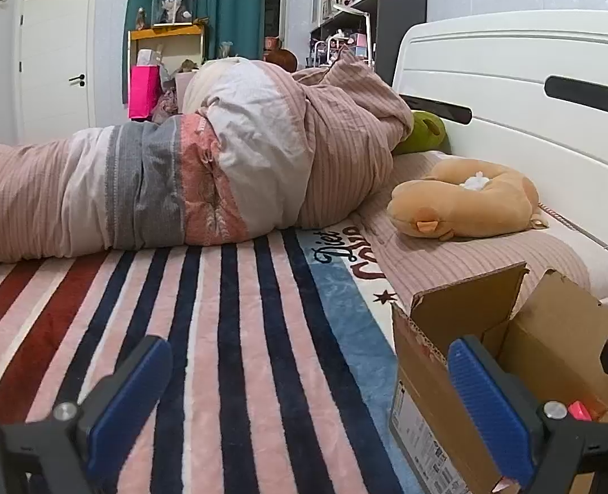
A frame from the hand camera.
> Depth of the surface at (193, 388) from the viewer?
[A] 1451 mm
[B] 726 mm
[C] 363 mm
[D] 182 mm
C
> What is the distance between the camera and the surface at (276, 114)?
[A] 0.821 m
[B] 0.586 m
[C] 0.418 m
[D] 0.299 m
B
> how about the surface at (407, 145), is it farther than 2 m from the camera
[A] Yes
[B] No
B
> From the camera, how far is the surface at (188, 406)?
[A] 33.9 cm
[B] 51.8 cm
A
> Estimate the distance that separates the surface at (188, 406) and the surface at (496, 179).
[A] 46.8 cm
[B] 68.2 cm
B
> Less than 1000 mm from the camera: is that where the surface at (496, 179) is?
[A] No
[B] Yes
B
